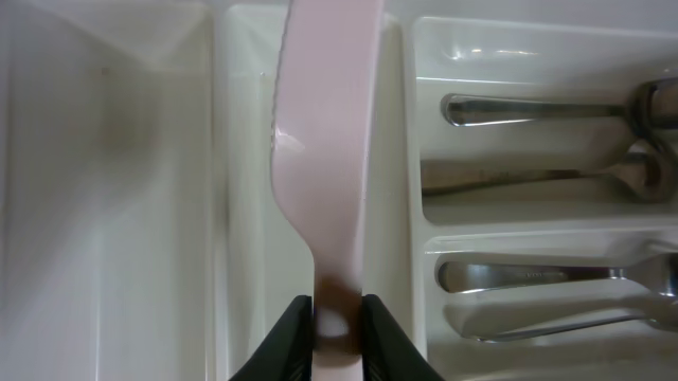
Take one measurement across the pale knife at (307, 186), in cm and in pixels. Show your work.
Physical span ≈ 2.2 cm
Edges: (272, 185), (366, 190)
Span in the image = √((366 - 272)² + (190 - 185)²) = 94 px
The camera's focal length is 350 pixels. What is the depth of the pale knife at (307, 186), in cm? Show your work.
Depth = focal length × physical span / span in the image = 350 × 2.2 / 94 = 8.2 cm
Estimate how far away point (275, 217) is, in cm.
18.6
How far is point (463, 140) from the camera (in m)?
0.206
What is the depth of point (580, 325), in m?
0.208
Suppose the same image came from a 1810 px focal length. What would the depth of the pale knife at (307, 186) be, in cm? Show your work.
Depth = focal length × physical span / span in the image = 1810 × 2.2 / 94 = 42.4 cm
